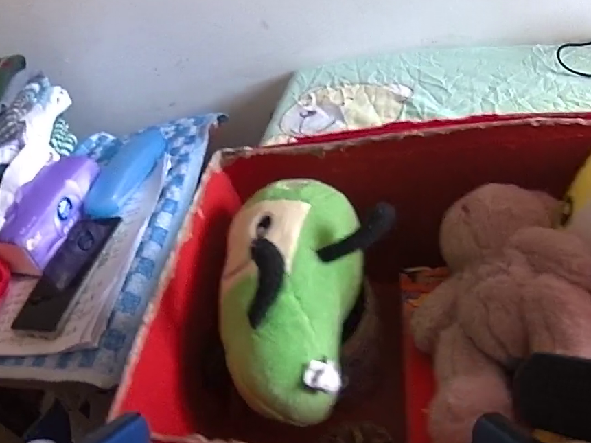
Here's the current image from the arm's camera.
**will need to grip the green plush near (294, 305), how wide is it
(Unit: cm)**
Just about 6.7 centimeters.

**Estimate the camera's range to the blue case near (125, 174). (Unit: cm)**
Looks like 56.7 centimeters.

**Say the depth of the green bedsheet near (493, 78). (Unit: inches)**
That's 21.2 inches.

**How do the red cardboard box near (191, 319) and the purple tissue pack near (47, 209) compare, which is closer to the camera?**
the red cardboard box

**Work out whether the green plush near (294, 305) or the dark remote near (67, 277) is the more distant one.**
That would be the dark remote.

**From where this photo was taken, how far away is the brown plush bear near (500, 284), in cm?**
I'd estimate 22.7 centimeters.

